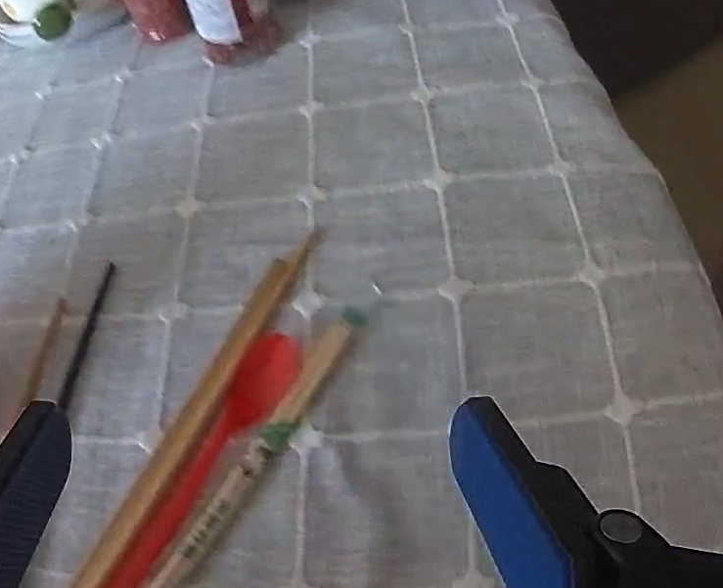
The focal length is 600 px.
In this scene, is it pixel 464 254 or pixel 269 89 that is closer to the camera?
pixel 464 254

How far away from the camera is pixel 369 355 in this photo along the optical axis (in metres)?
0.280

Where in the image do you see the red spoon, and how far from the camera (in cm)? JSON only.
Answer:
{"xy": [236, 423], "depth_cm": 26.6}

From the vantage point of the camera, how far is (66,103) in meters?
0.403

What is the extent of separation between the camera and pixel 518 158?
0.328 metres

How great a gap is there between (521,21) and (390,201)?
7.23 inches

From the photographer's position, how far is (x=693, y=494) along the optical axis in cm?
22.3

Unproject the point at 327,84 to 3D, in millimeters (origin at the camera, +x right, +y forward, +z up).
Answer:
(-20, 376, 136)

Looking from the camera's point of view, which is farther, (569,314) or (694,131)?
(694,131)

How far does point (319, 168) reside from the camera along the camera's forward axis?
1.123 ft

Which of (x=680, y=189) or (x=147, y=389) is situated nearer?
(x=147, y=389)

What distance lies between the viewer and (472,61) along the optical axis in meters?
0.373

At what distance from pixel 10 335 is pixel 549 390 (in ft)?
0.949

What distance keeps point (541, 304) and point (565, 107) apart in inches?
5.38

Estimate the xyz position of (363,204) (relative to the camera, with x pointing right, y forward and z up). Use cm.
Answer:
(0.1, 32.6, 4.8)

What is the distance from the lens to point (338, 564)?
231mm

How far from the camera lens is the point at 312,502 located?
0.809 ft

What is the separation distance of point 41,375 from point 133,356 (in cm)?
5.6

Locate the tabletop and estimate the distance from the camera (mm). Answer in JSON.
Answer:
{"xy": [503, 167], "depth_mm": 326}
